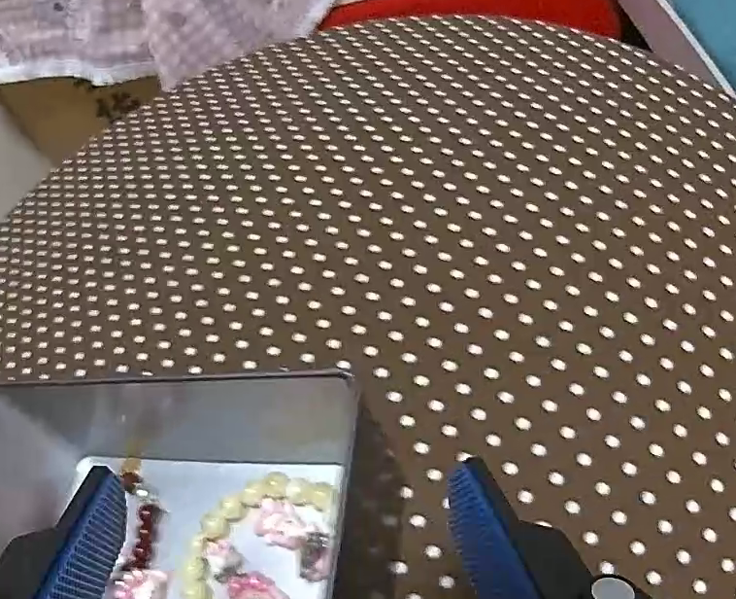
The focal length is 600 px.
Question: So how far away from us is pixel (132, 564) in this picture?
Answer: 19.7 cm.

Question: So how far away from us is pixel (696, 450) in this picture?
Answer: 18.0 cm.

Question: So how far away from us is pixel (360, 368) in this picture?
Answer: 23.5 cm.

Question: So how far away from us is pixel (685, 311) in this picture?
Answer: 21.3 cm.

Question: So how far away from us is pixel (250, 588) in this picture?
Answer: 18.4 cm.

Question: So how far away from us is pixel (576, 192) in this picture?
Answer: 26.2 cm.

